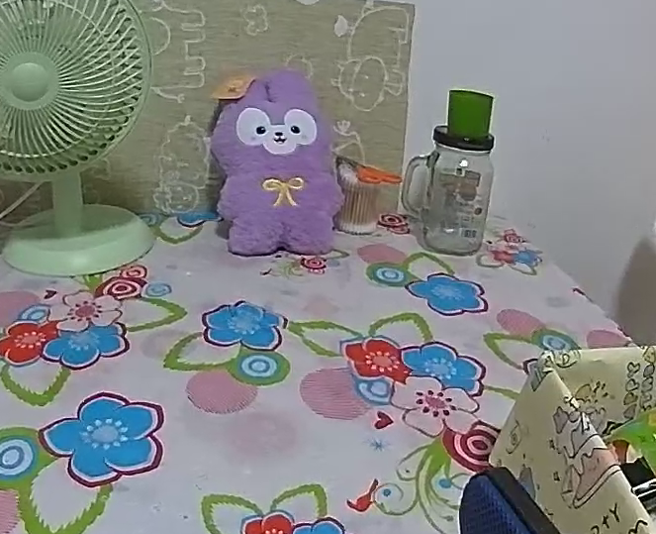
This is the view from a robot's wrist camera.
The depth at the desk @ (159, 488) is 34 cm.
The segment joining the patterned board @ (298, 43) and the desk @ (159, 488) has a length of 56 cm.
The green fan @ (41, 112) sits 47 cm from the camera.
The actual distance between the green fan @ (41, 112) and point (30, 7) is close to 9 cm.
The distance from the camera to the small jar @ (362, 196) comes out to 73 cm.
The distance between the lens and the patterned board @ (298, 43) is 72 cm.
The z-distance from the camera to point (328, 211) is 68 cm.
